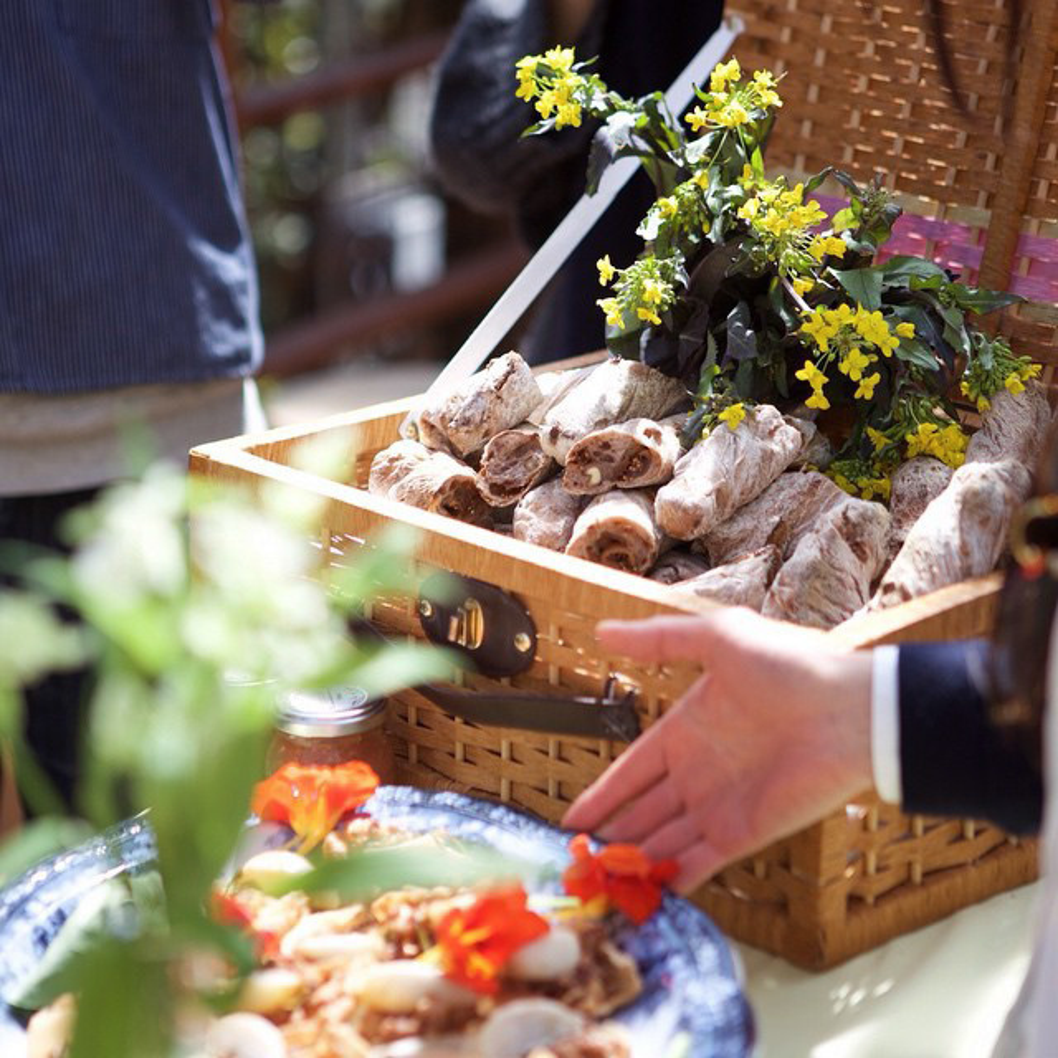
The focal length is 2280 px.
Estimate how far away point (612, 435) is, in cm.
171.4
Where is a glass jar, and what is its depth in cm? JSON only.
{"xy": [334, 731], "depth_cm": 161.7}
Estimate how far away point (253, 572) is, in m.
1.229
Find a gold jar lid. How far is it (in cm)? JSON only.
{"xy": [329, 713], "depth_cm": 161.8}
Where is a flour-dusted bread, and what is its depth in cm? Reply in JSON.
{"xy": [957, 531], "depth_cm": 158.8}
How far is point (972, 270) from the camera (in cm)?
200.0
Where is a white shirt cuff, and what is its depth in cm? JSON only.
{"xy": [885, 724], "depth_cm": 140.9}
